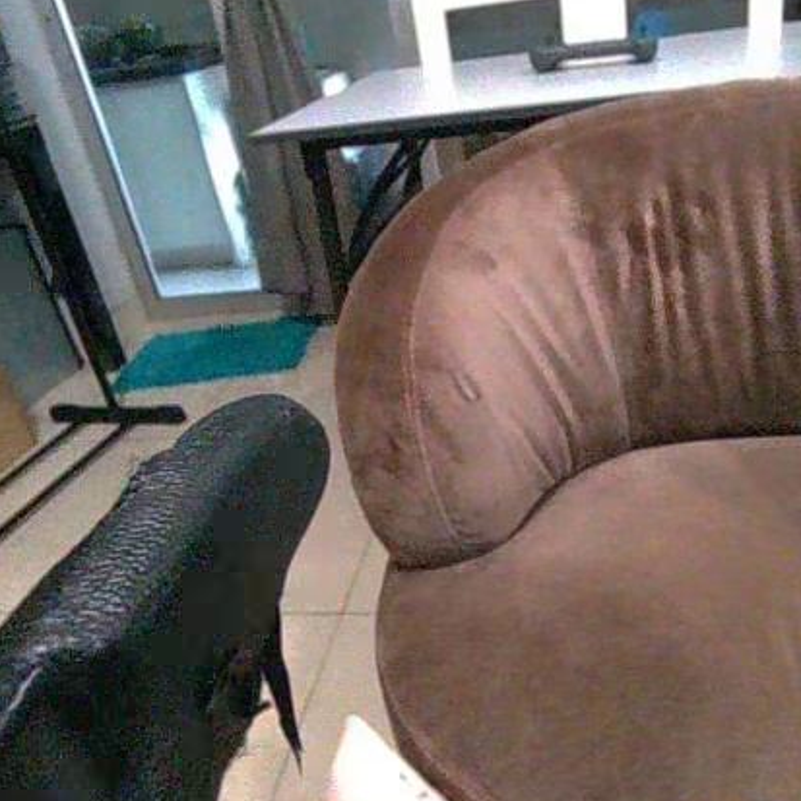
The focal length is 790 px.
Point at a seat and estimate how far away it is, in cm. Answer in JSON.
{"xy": [594, 336], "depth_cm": 84.3}
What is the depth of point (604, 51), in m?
1.220
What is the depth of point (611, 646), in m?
0.618
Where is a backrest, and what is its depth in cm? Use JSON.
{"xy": [623, 284], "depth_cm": 84.5}
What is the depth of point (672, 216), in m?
0.844
